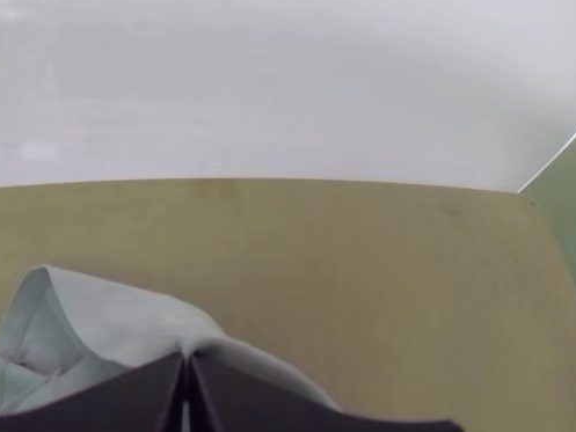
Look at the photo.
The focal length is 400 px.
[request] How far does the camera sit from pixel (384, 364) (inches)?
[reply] 12.6 in
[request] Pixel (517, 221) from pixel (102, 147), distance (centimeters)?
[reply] 61.3 cm
